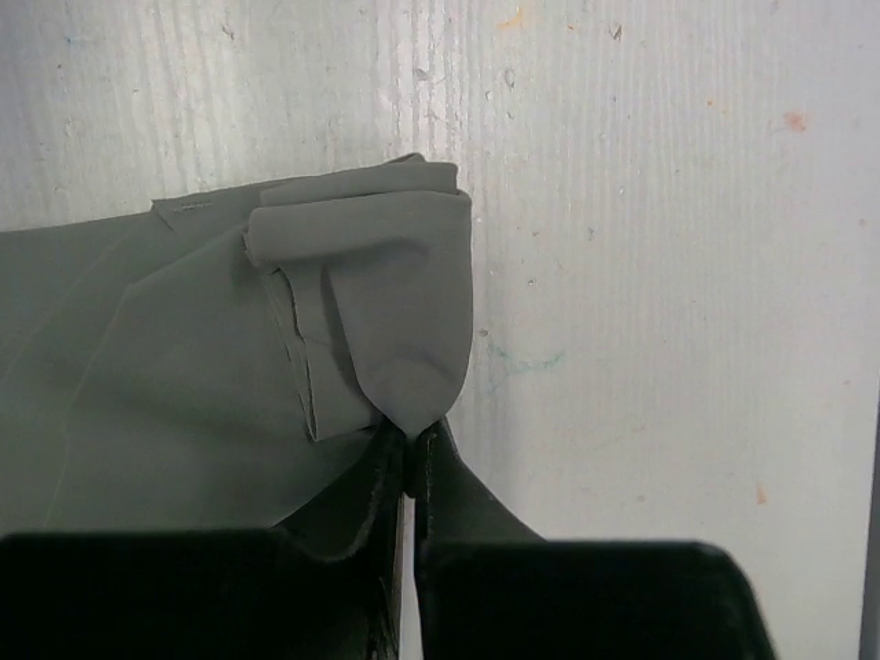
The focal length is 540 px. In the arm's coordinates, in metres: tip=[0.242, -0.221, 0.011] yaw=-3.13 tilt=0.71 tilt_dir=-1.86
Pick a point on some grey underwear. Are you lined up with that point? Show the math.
Grey underwear: at (282, 337)
Spot straight below the gripper: (416, 418)
Error right in the picture ~ -0.035 m
Error up in the picture ~ 0.024 m
Picture right, in the arm's axes = (cos(yaw), sin(yaw)) = (cos(-3.13), sin(-3.13)) = (-1.000, -0.012)
Picture up, in the arm's axes = (-sin(yaw), cos(yaw)) = (0.012, -1.000)
Move = error right * picture right + error up * picture up = -0.035 * (-1.000, -0.012) + 0.024 * (0.012, -1.000) = (0.035, -0.024) m
Target = tip + move = (0.242, -0.221) + (0.035, -0.024) = (0.277, -0.245) m
Length of the move = sqrt(0.035**2 + (-0.024)**2) = 0.042 m
Lined up (within 0.02 m)? 0.042 >= 0.02, so no
